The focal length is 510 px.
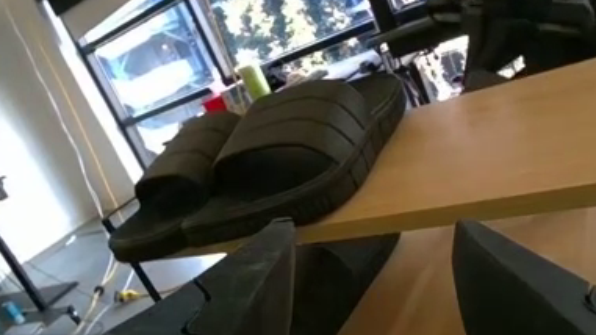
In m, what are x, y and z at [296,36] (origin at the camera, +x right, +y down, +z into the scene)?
(-0.007, -0.874, 3.374)

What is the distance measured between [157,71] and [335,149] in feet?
12.67

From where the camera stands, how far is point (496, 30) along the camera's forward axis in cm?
51.8

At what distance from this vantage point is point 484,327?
86mm

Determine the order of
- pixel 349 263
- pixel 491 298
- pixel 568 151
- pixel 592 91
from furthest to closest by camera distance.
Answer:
1. pixel 349 263
2. pixel 592 91
3. pixel 568 151
4. pixel 491 298

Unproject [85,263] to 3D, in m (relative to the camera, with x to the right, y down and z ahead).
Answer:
(-1.543, 0.699, 3.803)

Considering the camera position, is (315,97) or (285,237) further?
(315,97)

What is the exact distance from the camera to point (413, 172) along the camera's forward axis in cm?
30.3

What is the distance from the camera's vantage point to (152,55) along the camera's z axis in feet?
12.78

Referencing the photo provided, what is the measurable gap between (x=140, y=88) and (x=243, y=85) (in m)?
1.77

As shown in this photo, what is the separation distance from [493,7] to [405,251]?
27.3 centimetres

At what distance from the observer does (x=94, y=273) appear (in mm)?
3618

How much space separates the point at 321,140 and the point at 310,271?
20.2 centimetres

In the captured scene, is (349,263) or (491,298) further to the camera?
(349,263)

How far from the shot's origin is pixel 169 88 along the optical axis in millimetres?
3969

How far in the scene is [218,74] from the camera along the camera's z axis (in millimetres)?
3735

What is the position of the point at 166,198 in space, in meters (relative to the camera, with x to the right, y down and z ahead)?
(-0.104, 0.024, 0.410)

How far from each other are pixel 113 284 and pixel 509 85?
3.42 metres

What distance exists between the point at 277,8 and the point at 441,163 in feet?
10.64

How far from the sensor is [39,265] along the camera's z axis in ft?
13.04

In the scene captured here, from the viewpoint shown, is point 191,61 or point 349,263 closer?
point 349,263

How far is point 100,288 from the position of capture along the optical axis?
3.41m

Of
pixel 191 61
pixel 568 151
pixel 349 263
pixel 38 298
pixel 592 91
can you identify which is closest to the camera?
pixel 568 151
